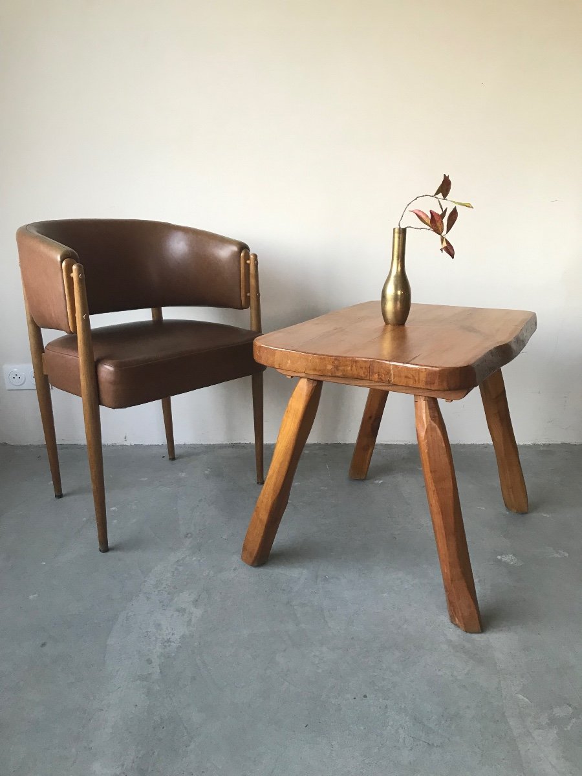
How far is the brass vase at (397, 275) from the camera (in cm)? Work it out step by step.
Edge pixels: (396, 227), (396, 326)
True span ≈ 22.2 cm
Span in the image = 326 − 227 = 99 px
Focal length ≈ 570 px
Distance = focal length × true span / span in the image = 570 × 22.2 / 99 = 127.8 cm
